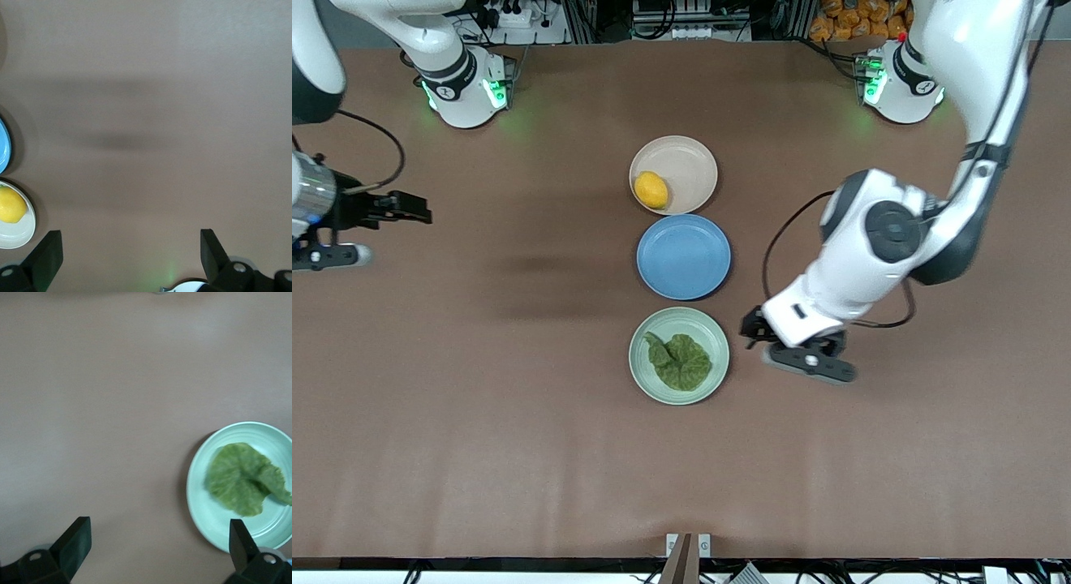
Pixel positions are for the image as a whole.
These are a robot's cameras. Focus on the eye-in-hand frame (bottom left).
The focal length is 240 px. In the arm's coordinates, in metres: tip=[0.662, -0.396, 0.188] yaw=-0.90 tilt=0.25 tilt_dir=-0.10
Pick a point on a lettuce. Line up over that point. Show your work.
Lettuce: at (243, 478)
Going straight down, the gripper lands at: (146, 495)
Error right in the image ≈ 0.147 m
Error up in the image ≈ 0.021 m
Image right, in the arm's axes = (cos(yaw), sin(yaw)) = (cos(-0.90), sin(-0.90)) = (0.622, -0.783)
Image up, in the arm's axes = (-sin(yaw), cos(yaw)) = (0.783, 0.622)
Move = error right * image right + error up * image up = 0.147 * (0.622, -0.783) + 0.021 * (0.783, 0.622) = (0.108, -0.102) m
Target = tip + move = (0.662, -0.396) + (0.108, -0.102) = (0.770, -0.498) m
Distance to move = sqrt(0.108^2 + (-0.102)^2) = 0.149 m
Lined up before the move (within 0.02 m)? 0.149 >= 0.02, so no
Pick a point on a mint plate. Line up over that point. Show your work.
Mint plate: at (200, 505)
Going straight down, the gripper lands at: (146, 495)
Error right in the image ≈ 0.079 m
Error up in the image ≈ -0.017 m
Image right, in the arm's axes = (cos(yaw), sin(yaw)) = (cos(-0.90), sin(-0.90)) = (0.622, -0.783)
Image up, in the arm's axes = (-sin(yaw), cos(yaw)) = (0.783, 0.622)
Move = error right * image right + error up * image up = 0.079 * (0.622, -0.783) + (-0.017) * (0.783, 0.622) = (0.036, -0.072) m
Target = tip + move = (0.662, -0.396) + (0.036, -0.072) = (0.698, -0.468) m
Distance to move = sqrt(0.036^2 + (-0.072)^2) = 0.080 m
Lined up before the move (within 0.02 m)? 0.080 >= 0.02, so no
